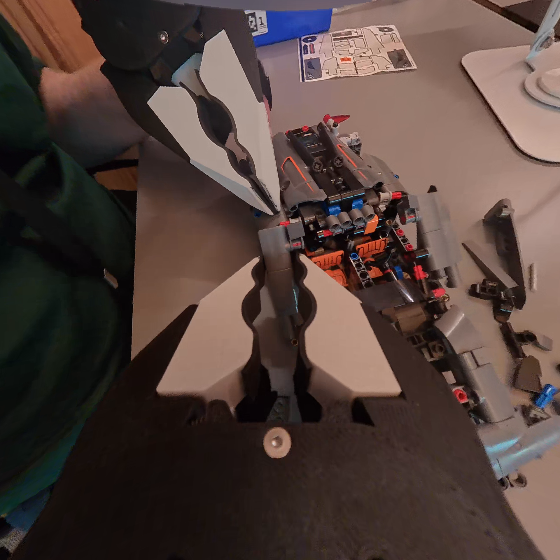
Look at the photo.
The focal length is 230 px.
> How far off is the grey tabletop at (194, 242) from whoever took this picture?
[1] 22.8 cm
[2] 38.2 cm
1
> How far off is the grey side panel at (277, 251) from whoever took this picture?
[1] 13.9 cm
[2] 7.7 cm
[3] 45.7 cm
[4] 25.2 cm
1
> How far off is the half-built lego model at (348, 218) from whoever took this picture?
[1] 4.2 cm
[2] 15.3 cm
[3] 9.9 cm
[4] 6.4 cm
2
